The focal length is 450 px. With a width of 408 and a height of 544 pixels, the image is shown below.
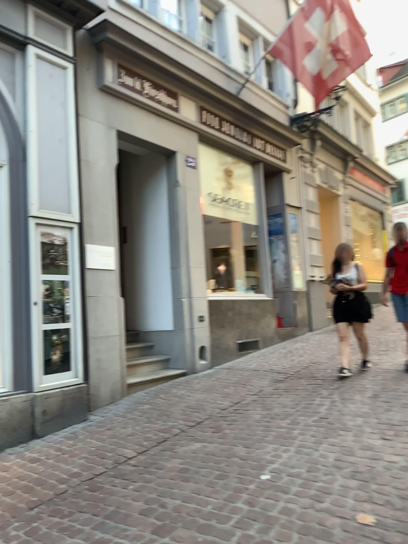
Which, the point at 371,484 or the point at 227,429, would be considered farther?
the point at 227,429

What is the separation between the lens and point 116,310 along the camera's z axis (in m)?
4.99

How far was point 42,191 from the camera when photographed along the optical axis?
4387mm

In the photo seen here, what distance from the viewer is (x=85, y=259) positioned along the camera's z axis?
4.84 m

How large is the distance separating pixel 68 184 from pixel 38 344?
5.36 feet

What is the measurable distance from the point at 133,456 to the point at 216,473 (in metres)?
0.76

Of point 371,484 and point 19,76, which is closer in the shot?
point 371,484

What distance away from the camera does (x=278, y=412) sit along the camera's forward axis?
12.9 ft

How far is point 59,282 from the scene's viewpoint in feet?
14.6

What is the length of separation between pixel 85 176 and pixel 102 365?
6.73 feet

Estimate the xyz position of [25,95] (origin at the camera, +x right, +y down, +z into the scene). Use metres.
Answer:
(-1.71, -1.64, 4.33)

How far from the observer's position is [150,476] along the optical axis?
115 inches

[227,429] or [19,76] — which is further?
[19,76]

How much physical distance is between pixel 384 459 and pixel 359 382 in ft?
5.70

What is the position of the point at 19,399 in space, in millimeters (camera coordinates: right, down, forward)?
(-1597, 1158, 3906)

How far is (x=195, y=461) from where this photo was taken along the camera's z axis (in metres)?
3.08

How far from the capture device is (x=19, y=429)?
3891 millimetres

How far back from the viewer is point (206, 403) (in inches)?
177

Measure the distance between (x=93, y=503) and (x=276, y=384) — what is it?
2615 millimetres

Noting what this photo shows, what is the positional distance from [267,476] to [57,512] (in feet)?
4.09

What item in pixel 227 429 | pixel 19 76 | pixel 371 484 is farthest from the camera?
pixel 19 76

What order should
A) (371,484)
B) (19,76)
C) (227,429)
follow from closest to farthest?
1. (371,484)
2. (227,429)
3. (19,76)

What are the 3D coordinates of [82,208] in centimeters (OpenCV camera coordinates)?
(-129, -62, 484)
